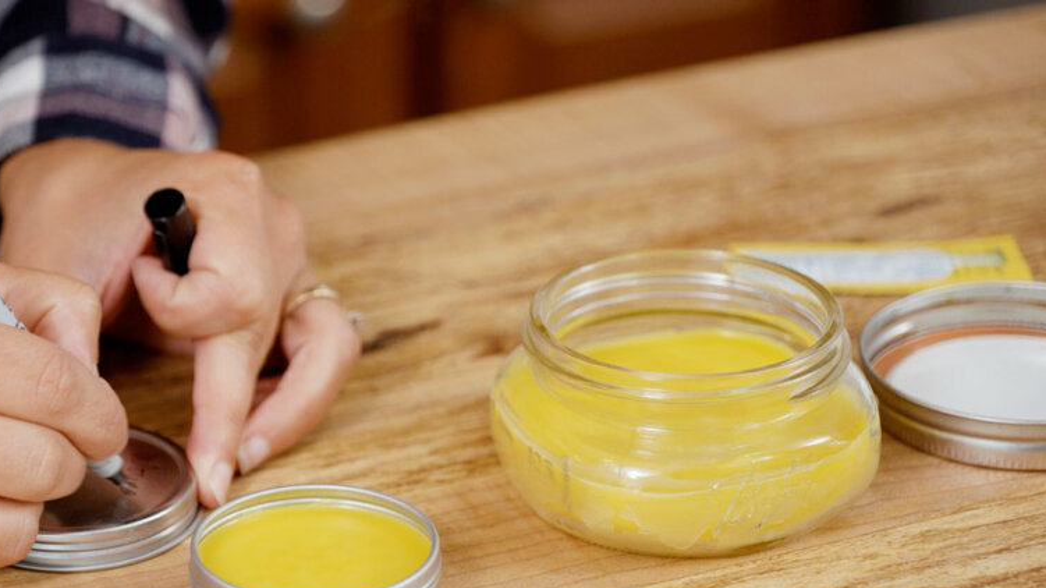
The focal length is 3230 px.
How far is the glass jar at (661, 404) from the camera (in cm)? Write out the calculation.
Edge pixels: (488, 406), (878, 406)
Actual span ≈ 9.8 cm
Span in the image = 878 - 488 = 390 px
Depth = focal length * actual span / span in the image = 3230 * 9.8 / 390 = 81.2 cm
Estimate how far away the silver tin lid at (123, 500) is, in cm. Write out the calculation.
Edge pixels: (27, 569), (173, 441)
Actual span ≈ 5.0 cm
Span in the image = sqrt((173 - 27)^2 + (569 - 441)^2) = 194 px
Depth = focal length * actual span / span in the image = 3230 * 5.0 / 194 = 83.2 cm
